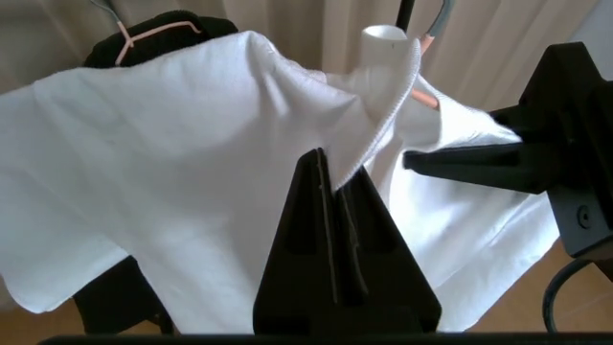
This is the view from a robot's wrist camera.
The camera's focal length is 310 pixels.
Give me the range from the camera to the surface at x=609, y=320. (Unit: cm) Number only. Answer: 103.0
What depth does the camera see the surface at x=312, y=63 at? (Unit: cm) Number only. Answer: 77.3
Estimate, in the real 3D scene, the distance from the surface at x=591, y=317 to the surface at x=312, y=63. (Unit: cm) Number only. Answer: 124.5
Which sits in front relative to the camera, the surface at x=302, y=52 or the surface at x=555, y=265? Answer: surface at x=302, y=52
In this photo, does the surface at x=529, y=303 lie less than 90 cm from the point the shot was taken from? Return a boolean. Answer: false
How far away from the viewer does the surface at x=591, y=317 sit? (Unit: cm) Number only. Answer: 104.2
